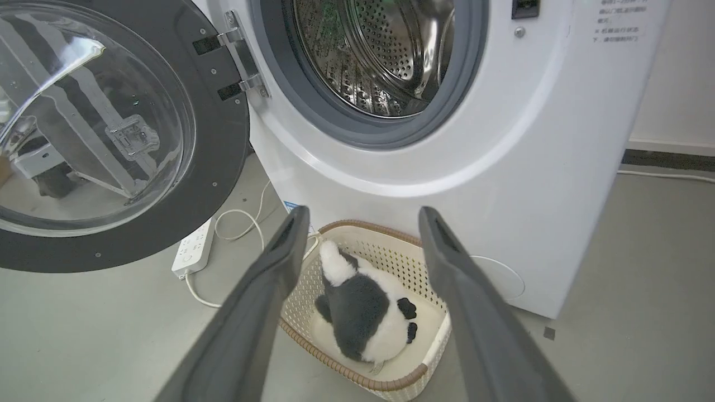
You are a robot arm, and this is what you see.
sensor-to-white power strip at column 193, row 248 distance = 84.7 cm
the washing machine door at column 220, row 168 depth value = 49.5 cm
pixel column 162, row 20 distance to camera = 36.8 cm
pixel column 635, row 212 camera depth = 58.9 cm
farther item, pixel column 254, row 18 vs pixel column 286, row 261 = pixel column 254, row 18
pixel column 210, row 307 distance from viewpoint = 67.7 cm
